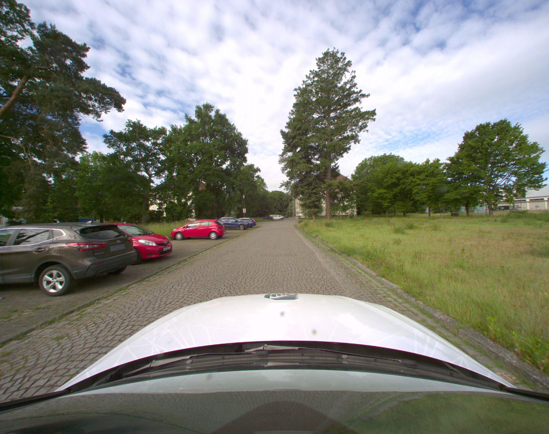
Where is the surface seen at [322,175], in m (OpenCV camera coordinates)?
(8.49, -7.59, 39.29)

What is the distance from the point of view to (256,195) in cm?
7904

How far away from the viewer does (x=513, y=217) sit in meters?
19.6

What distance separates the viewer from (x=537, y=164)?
822 inches

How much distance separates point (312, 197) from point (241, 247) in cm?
2753

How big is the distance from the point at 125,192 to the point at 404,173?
48965 millimetres

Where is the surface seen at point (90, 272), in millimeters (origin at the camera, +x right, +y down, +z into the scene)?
(-4249, 1259, 4636)

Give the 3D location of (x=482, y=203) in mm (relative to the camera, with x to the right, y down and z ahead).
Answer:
(25086, -1425, 25218)

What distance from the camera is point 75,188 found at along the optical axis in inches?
1696

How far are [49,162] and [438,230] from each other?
35321 mm

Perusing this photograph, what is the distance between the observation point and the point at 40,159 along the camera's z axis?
68.5ft

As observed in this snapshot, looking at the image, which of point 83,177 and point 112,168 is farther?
point 83,177

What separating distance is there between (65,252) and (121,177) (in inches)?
1274

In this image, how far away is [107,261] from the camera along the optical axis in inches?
196

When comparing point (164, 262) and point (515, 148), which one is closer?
point (164, 262)

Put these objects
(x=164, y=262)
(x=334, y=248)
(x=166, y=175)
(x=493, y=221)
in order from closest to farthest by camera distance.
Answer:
(x=164, y=262) → (x=334, y=248) → (x=493, y=221) → (x=166, y=175)

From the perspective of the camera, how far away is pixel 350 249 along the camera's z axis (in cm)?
739

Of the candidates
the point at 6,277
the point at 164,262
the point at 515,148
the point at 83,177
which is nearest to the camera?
the point at 6,277

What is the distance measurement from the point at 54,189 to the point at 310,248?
88.8 feet

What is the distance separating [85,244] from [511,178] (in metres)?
39.4

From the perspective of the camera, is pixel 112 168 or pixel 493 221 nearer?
pixel 493 221

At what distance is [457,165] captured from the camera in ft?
89.5

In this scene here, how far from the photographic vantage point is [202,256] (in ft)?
27.6
